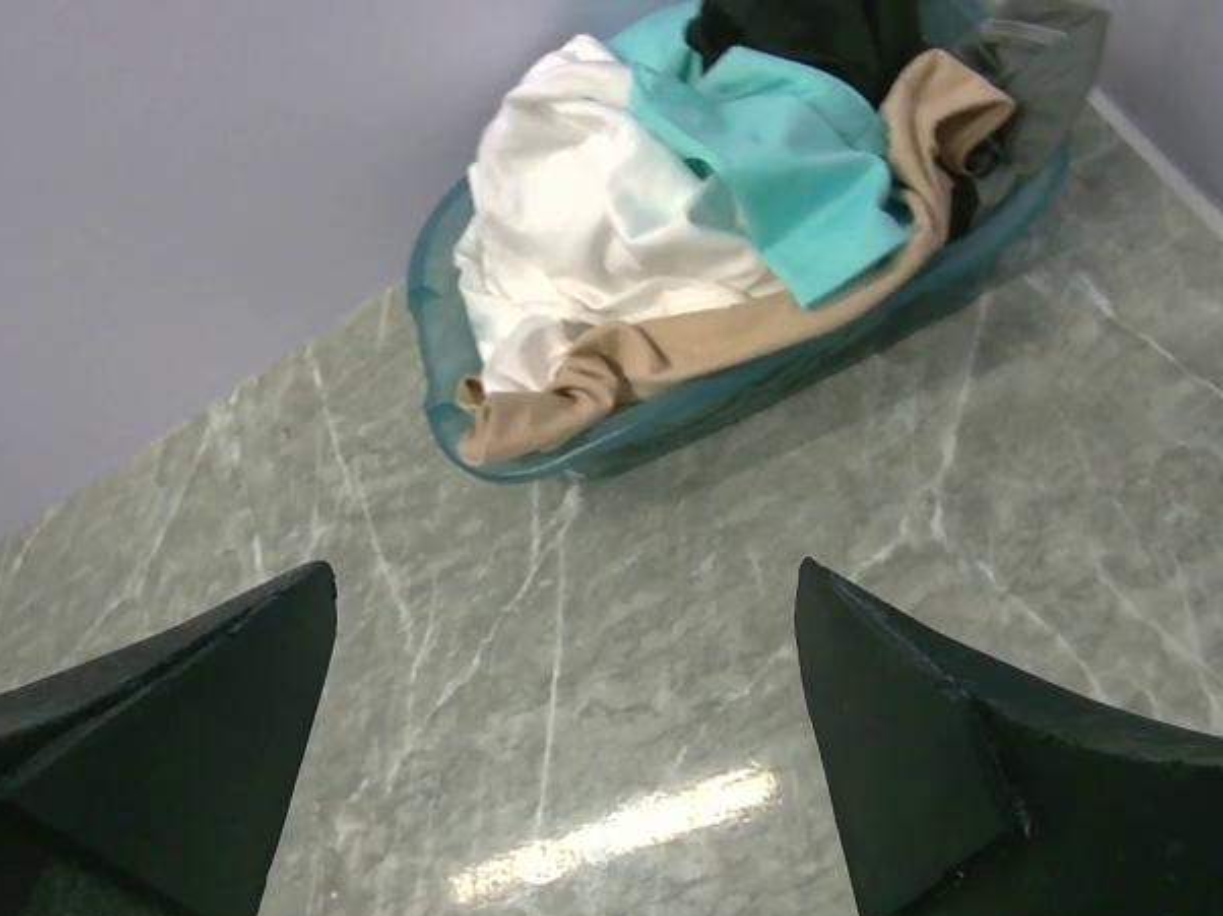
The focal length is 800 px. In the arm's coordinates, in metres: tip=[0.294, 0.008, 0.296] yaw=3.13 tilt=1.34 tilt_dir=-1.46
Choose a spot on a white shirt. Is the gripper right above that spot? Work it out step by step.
White shirt: at (594, 226)
Going straight down, the gripper lands at: (870, 746)
Error right in the picture ≈ -0.083 m
Error up in the picture ≈ 0.258 m
Picture right, in the arm's axes = (cos(yaw), sin(yaw)) = (cos(3.13), sin(3.13)) = (-1.000, 0.012)
Picture up, in the arm's axes = (-sin(yaw), cos(yaw)) = (-0.012, -1.000)
Move = error right · picture right + error up · picture up = -0.083 · (-1.000, 0.012) + 0.258 · (-0.012, -1.000) = (0.080, -0.259) m
New position = tip + move = (0.294, 0.008) + (0.080, -0.259) = (0.374, -0.251) m
Distance to move = √(0.080² + (-0.259)²) = 0.271 m
Lined up (within 0.02 m)? 0.271 ≥ 0.02, so no
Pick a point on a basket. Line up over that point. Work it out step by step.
Basket: at (533, 451)
Going straight down, the gripper lands at: (870, 746)
Error right in the picture ≈ -0.131 m
Error up in the picture ≈ 0.143 m
Picture right, in the arm's axes = (cos(yaw), sin(yaw)) = (cos(3.13), sin(3.13)) = (-1.000, 0.012)
Picture up, in the arm's axes = (-sin(yaw), cos(yaw)) = (-0.012, -1.000)
Move = error right · picture right + error up · picture up = -0.131 · (-1.000, 0.012) + 0.143 · (-0.012, -1.000) = (0.129, -0.145) m
New position = tip + move = (0.294, 0.008) + (0.129, -0.145) = (0.423, -0.137) m
Distance to move = √(0.129² + (-0.145)²) = 0.194 m
Already lined up (within 0.02 m)? 0.194 ≥ 0.02, so no
